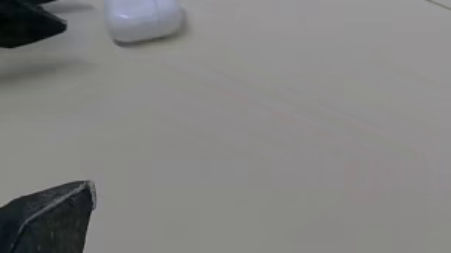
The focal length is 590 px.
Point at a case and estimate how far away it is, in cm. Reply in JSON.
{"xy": [143, 11], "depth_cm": 34.4}
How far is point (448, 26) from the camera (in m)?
0.327
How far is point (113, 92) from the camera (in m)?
0.302
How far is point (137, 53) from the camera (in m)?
0.333
